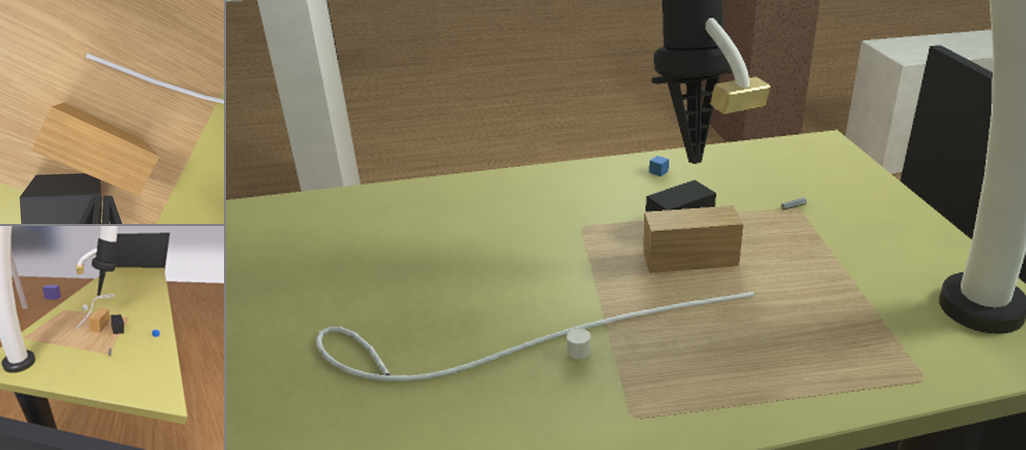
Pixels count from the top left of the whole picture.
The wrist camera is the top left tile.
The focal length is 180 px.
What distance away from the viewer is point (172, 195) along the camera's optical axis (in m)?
0.238

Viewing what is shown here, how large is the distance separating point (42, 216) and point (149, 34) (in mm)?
227

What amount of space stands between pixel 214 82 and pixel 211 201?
0.160m

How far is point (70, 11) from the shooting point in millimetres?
201

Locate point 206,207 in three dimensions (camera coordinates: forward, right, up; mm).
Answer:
(244, 128, -129)

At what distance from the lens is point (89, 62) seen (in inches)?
8.22

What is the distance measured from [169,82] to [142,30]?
0.070 metres

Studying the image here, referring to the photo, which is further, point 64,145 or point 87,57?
point 87,57

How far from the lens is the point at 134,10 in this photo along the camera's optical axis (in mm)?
206

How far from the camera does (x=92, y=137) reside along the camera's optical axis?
0.160m

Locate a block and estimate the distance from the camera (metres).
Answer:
(96, 148), 0.161 metres

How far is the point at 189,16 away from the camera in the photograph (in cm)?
21.2

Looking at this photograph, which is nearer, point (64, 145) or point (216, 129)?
point (64, 145)

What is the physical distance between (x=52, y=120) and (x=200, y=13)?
208 mm

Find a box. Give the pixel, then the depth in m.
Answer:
(58, 198), 0.175 m

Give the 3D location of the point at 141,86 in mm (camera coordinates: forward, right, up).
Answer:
(217, 36, 31)

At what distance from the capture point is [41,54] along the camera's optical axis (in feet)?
0.667

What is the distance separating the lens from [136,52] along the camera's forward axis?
0.212m
